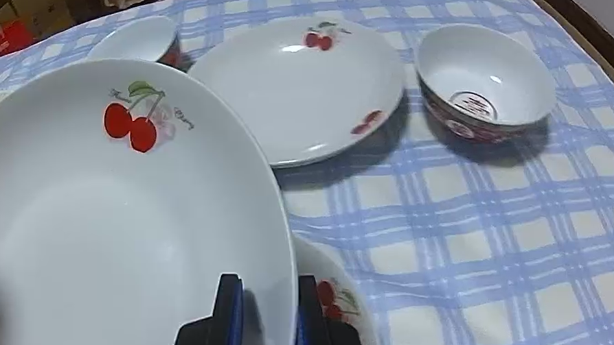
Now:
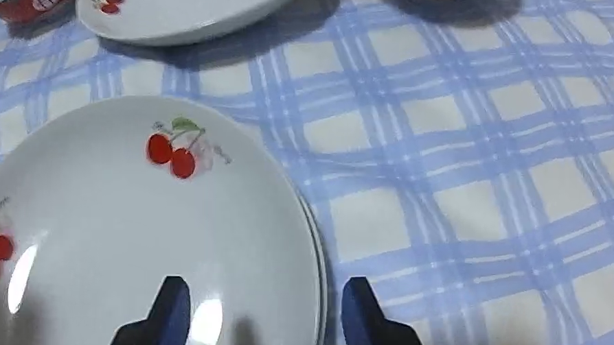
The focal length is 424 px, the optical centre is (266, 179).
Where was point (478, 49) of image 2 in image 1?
[508, 189]
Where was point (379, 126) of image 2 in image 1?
[427, 255]
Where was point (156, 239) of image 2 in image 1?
hidden
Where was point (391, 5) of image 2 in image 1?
[442, 143]
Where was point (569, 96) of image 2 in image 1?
[575, 229]
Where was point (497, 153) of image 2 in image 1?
[512, 279]
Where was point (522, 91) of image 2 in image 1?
[538, 226]
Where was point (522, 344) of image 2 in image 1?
out of view
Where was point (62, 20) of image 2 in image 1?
hidden
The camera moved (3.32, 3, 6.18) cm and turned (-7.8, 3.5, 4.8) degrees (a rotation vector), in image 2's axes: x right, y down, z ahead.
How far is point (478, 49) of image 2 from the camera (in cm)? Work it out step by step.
Match in image 1: (508, 189)
Lens distortion: too large to triangulate
Depth ≈ 21.2 cm
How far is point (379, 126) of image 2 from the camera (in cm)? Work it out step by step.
Match in image 1: (427, 255)
Lens distortion: too large to triangulate
Depth ≈ 19.8 cm
